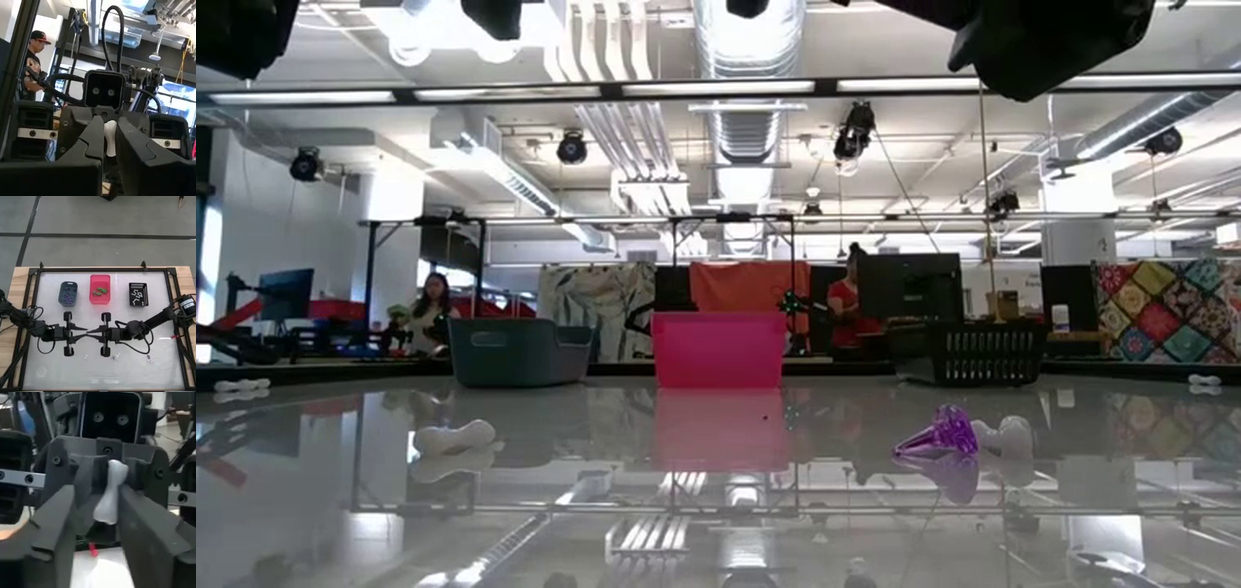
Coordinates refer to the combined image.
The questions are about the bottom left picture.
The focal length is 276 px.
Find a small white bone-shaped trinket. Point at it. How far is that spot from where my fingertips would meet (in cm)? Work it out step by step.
Where the fingertips would meet: at (97, 497), depth ≈ 11.0 cm
Small white bone-shaped trinket: at (111, 491), depth ≈ 10.9 cm
Ahead = object depth - fingertip depth = 10.9 - 11.0 = -0.1 cm
Right of the fingertips ≈ 0.6 cm
Down from the fingertips ≈ -0.2 cm
Straight-line distance = √(ahead² + right² + down²) = √((-0.1)² + 0.6² + (-0.2)²) = 0.6 cm
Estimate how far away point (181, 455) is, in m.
0.589
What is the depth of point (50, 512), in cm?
7.9
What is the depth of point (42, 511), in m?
0.080
